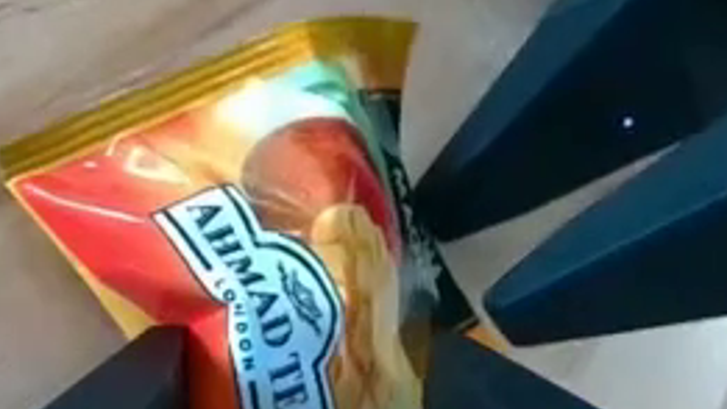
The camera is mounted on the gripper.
A string stretched from the spot at pixel [293, 82] to the spot at pixel [669, 123] would measure 6.7 cm.
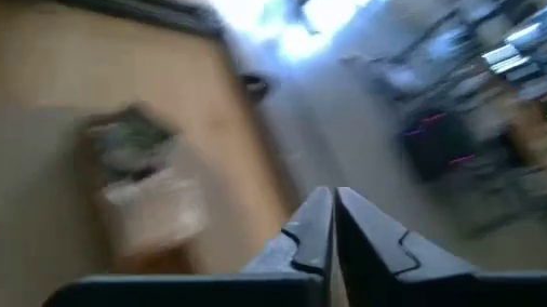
A string stretched from the spot at pixel [295, 178] to the spot at pixel [496, 42] would measure 350.7 cm.
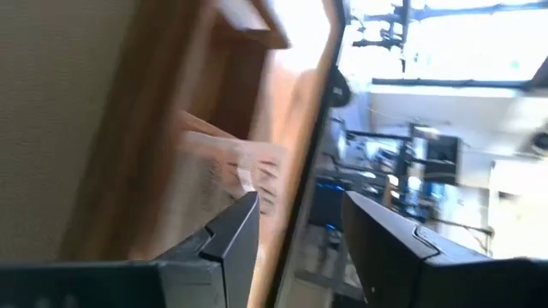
A string stretched from the spot at pixel [339, 200] to the spot at pixel [414, 274] would measure 289.4 cm.
